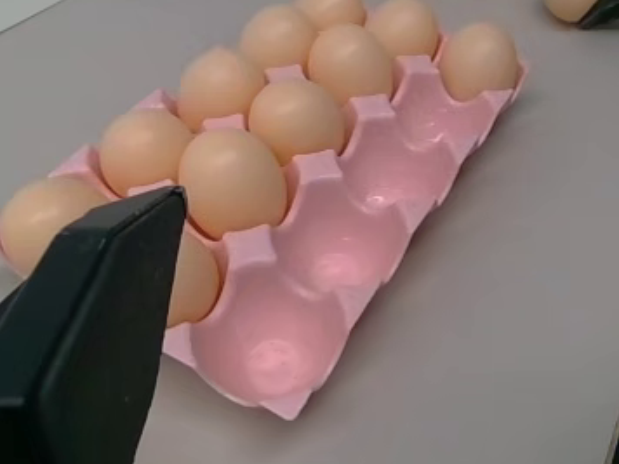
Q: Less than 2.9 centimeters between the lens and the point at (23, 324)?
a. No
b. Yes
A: a. No
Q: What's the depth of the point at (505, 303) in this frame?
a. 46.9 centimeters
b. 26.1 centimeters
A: b. 26.1 centimeters
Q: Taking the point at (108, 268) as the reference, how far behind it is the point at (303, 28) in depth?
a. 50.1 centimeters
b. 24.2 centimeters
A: b. 24.2 centimeters
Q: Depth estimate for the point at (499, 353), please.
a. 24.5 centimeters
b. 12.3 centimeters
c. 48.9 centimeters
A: a. 24.5 centimeters
